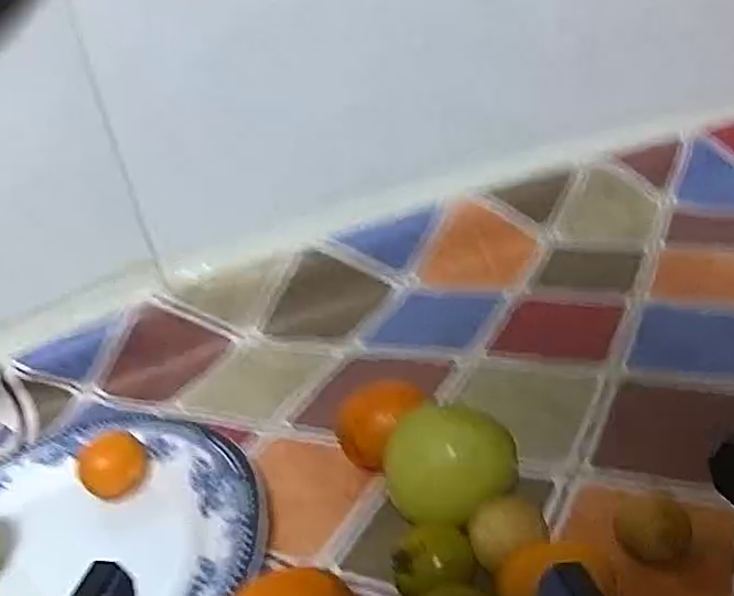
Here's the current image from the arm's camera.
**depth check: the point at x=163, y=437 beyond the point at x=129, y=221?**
No

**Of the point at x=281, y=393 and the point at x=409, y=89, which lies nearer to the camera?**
The point at x=281, y=393

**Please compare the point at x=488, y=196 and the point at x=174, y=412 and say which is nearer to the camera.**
The point at x=174, y=412

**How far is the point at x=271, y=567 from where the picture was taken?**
0.248 m

